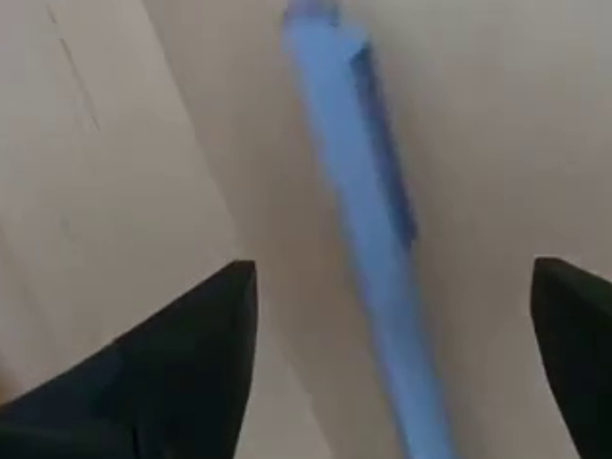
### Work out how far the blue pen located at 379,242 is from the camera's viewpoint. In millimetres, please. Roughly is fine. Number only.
122

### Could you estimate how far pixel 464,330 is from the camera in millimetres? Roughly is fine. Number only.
124

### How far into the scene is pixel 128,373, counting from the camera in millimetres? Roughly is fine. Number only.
69

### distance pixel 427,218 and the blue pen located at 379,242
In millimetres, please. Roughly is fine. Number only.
11

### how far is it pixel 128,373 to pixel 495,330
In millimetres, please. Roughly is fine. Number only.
79

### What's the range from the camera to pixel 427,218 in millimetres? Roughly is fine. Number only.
122

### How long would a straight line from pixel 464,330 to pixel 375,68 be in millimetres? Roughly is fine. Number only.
55

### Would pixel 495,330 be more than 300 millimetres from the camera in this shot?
No.

